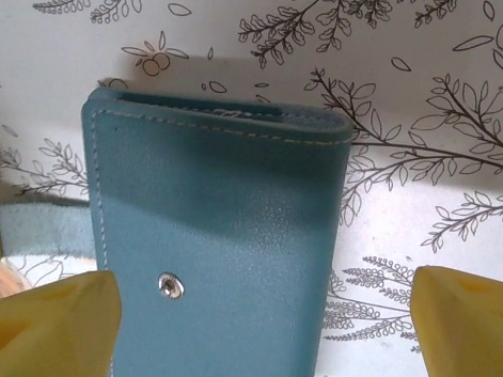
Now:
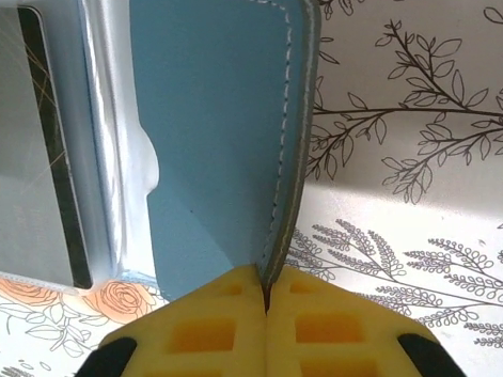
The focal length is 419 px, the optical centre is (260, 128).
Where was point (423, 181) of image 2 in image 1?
[354, 205]
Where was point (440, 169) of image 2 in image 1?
[367, 195]
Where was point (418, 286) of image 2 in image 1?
[357, 300]
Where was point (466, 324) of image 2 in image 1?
[402, 333]
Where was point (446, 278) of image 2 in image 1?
[381, 292]
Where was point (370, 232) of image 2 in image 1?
hidden
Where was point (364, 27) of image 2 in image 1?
[294, 74]
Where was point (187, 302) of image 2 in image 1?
on the gripper
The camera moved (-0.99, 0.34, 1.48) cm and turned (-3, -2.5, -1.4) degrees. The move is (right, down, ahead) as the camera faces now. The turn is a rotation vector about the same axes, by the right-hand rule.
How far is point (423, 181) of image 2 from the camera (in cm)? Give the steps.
In image 1: (354, 205)
Lens distortion: small
With the camera's turn undone = (354, 205) rotated by (3, 2.5, 1.4) degrees = (371, 186)
Disparity in x = 371 - 423 = -52 px
Pixels from centre = 371 - 260 = 111 px
Depth = (focal length * move right - pixels from centre * move ahead) / disparity = (419 * (-0.99) - 111 * 1.48) / (-52) = (-414.81 - 164.28) / (-52) = -579.09 / (-52) = 11.1 cm
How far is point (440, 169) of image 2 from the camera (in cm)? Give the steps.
In image 1: (367, 195)
Lens distortion: small
With the camera's turn undone = (367, 195) rotated by (3, 2.5, 1.4) degrees = (384, 176)
Disparity in x = 384 - 440 = -56 px
Pixels from centre = 384 - 260 = 124 px
Depth = (focal length * move right - pixels from centre * move ahead) / disparity = (419 * (-0.99) - 124 * 1.48) / (-56) = (-414.81 - 183.52) / (-56) = -598.33 / (-56) = 10.7 cm
